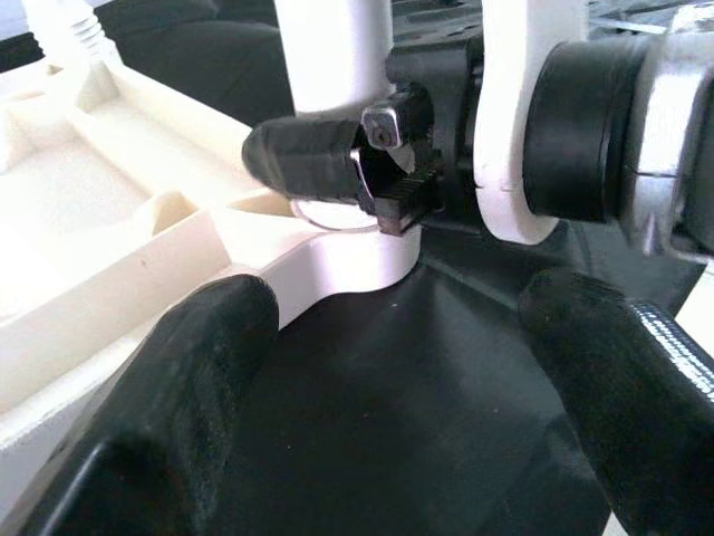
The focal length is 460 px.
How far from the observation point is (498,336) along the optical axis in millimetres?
169

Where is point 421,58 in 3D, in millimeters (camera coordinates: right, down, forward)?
(15, -49, 112)

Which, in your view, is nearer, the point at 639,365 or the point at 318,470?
the point at 639,365

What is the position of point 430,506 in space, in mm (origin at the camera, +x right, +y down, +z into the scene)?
(20, 69, 131)

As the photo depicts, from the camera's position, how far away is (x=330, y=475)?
0.140 meters

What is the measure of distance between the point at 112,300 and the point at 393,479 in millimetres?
106

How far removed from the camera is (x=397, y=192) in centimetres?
11.9

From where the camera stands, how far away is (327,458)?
0.472 ft

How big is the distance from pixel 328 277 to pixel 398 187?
0.223ft

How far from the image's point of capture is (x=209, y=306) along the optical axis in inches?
3.11

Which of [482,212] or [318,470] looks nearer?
[482,212]

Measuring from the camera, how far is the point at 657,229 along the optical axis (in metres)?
0.092

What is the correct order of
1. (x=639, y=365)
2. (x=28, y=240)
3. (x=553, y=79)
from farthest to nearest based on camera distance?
(x=28, y=240), (x=553, y=79), (x=639, y=365)

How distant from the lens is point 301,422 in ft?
0.504

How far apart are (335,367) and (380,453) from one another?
36 millimetres

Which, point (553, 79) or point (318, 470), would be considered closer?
point (553, 79)

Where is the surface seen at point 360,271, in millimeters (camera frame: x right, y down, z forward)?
(0, 3, 180)

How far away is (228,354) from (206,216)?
0.103 metres

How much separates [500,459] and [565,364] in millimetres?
70

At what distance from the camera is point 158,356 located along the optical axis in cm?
6.6

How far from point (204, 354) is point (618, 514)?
67mm

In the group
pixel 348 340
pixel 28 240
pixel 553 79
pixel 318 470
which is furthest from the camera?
pixel 28 240

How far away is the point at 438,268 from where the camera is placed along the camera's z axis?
0.645 ft
